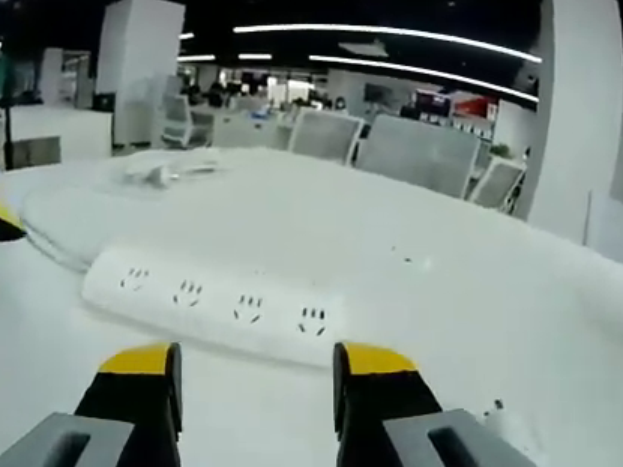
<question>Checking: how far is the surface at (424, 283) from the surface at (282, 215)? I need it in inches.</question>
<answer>9.2 inches</answer>
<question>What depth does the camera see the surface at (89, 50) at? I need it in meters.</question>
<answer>3.757 meters</answer>
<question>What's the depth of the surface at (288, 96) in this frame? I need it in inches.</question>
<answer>167.1 inches</answer>
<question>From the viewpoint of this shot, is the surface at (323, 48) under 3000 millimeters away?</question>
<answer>no</answer>
